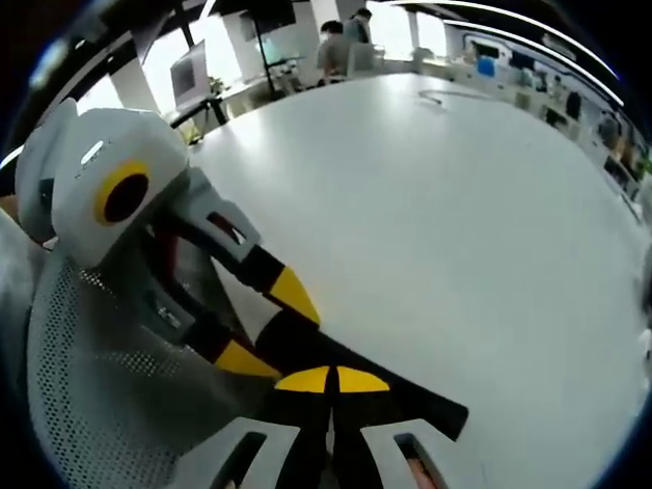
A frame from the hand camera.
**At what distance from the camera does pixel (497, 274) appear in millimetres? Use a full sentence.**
Pixel (497, 274) has a depth from the camera of 148 mm.

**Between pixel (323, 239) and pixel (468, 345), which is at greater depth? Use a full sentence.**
Depth comparison of pixel (323, 239) and pixel (468, 345): the farther is pixel (323, 239).

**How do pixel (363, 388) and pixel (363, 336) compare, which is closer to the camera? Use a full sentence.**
Of pixel (363, 336) and pixel (363, 388), the one nearer the lens is pixel (363, 388).

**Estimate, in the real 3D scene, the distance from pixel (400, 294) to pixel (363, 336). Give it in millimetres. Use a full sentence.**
A string stretched from pixel (400, 294) to pixel (363, 336) would measure 43 mm.

